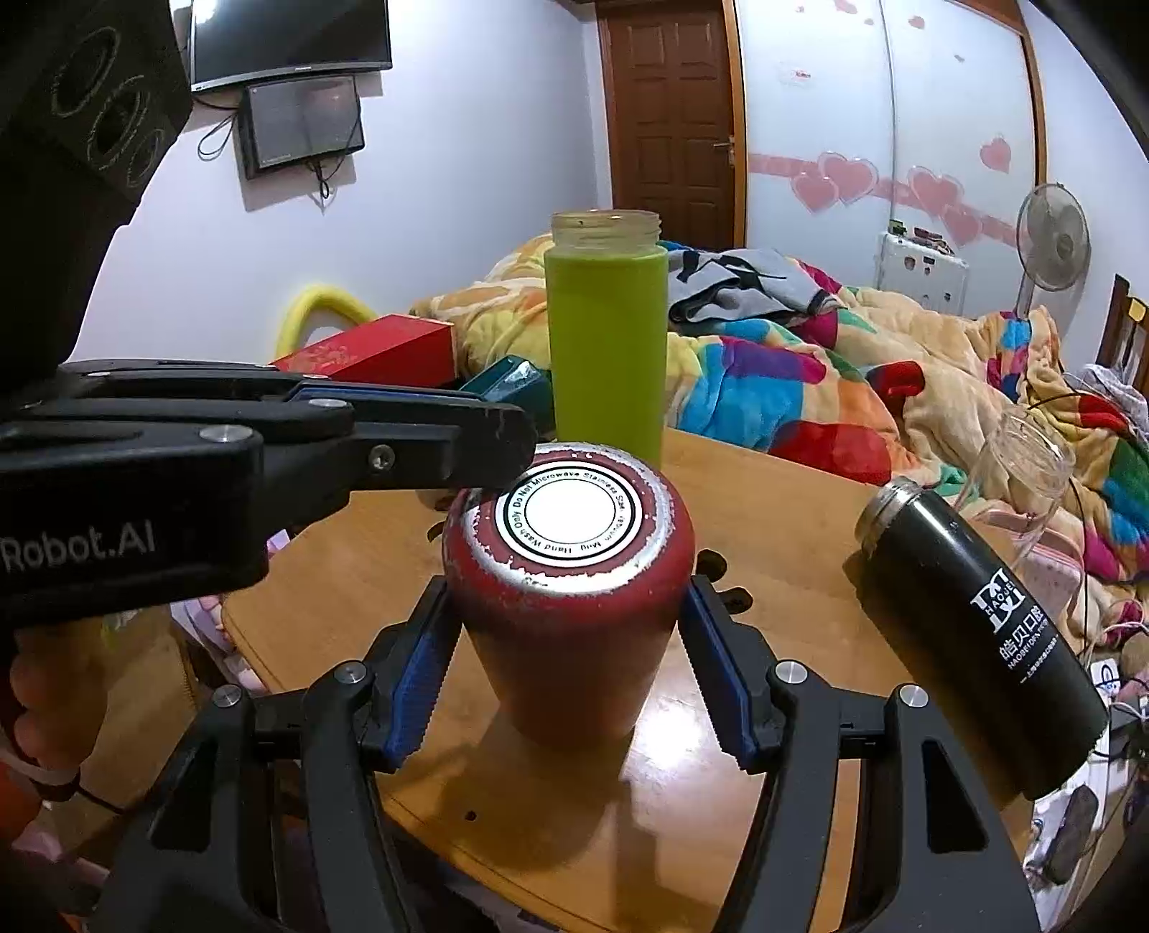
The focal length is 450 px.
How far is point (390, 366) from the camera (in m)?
0.554
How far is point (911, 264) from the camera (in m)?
1.097
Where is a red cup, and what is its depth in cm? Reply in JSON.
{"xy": [568, 571], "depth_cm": 8.7}
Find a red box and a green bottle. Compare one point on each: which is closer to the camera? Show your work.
Red box: pixel (396, 348), depth ≈ 55.2 cm
Green bottle: pixel (608, 270), depth ≈ 18.0 cm
Compare the depths: 18.0 < 55.2
Answer: green bottle
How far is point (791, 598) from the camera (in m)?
0.219
